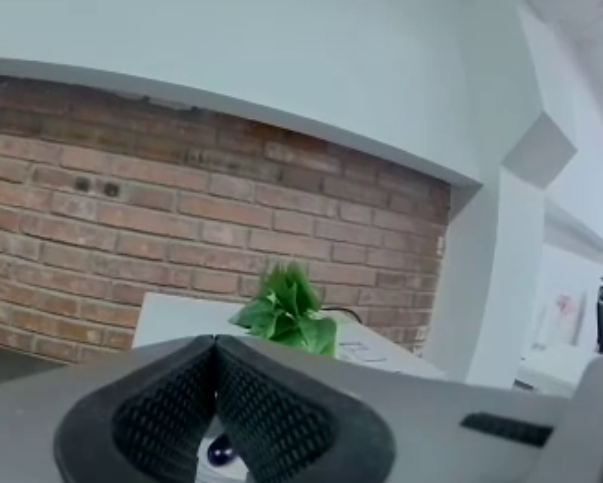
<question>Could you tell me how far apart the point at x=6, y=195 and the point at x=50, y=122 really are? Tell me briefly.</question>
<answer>Just about 0.204 meters.</answer>
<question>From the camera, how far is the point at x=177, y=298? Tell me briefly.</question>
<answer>0.469 meters or so.</answer>
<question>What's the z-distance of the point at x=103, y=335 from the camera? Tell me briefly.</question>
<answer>Around 0.518 meters.</answer>
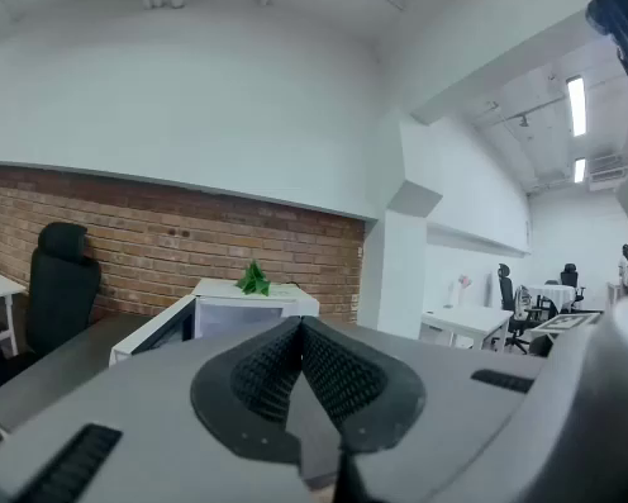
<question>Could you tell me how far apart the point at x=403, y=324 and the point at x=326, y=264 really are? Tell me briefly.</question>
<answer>Just about 0.645 meters.</answer>
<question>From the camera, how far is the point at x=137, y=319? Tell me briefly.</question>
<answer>0.670 meters or so.</answer>
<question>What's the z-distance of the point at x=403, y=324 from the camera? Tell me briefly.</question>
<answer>Around 1.162 meters.</answer>
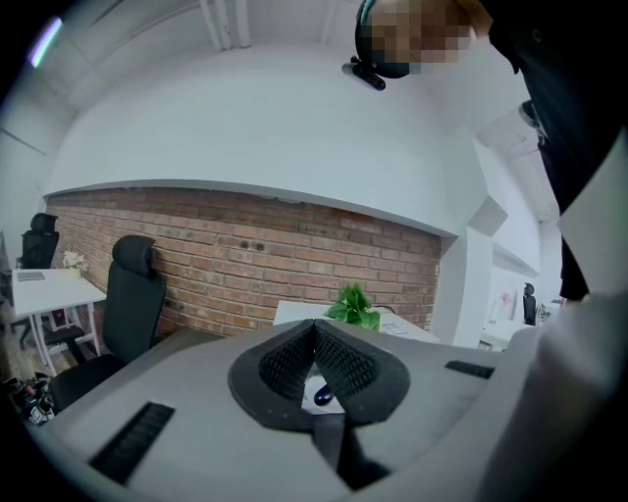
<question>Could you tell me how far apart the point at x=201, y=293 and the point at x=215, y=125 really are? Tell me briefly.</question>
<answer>Just about 0.781 meters.</answer>
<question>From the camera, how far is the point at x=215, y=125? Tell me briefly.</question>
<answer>0.482 meters or so.</answer>
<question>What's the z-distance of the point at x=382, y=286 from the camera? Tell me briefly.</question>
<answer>Around 0.695 meters.</answer>
